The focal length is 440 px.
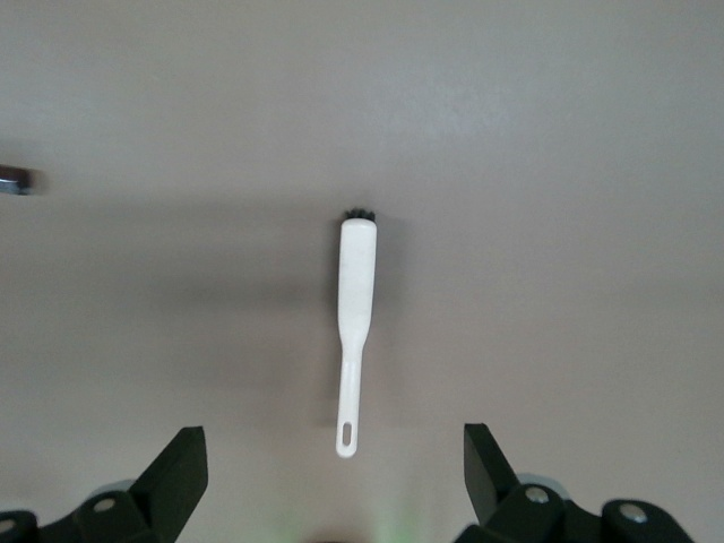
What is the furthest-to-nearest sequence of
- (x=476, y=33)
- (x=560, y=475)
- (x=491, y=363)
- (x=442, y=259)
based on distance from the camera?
(x=560, y=475) > (x=491, y=363) > (x=442, y=259) > (x=476, y=33)

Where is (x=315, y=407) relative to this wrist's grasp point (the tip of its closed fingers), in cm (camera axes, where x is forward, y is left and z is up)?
(43.0, 5.7, -12.3)

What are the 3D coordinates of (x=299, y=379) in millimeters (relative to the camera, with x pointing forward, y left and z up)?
(583, 87, -142)

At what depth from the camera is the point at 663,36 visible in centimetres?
46.4

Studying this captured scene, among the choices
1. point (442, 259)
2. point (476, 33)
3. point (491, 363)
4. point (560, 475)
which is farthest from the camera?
point (560, 475)

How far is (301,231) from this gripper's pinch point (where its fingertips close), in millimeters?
385

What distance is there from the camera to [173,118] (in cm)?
49.2

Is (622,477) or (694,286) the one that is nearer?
(694,286)

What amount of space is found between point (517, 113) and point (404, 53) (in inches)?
5.58

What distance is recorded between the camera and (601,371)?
0.57 m

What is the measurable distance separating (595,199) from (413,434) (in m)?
0.38

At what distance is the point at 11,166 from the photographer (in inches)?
19.78

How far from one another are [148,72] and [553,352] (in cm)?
58.9

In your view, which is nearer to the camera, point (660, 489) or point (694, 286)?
point (694, 286)

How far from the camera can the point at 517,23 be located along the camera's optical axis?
46.1cm

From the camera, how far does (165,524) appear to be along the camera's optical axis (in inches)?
4.64

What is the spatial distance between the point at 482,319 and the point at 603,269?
15.9 cm

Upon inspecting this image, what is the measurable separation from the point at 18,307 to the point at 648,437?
33.84 inches

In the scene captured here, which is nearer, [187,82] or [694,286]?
[187,82]

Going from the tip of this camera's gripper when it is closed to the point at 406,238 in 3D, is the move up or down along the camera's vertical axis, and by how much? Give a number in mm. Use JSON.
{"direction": "up", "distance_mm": 102}

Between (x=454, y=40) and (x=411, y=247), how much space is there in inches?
9.12

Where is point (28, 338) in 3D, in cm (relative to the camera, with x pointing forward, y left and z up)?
(56.9, 44.1, -8.6)

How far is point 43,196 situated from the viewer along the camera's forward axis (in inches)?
20.37

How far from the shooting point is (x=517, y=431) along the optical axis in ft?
1.97

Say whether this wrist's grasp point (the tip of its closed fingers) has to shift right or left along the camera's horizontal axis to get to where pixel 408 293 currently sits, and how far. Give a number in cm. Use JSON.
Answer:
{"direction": "right", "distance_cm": 6.6}

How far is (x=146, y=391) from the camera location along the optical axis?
0.59 metres

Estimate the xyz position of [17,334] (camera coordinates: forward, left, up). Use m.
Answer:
(0.567, 0.454, -0.080)
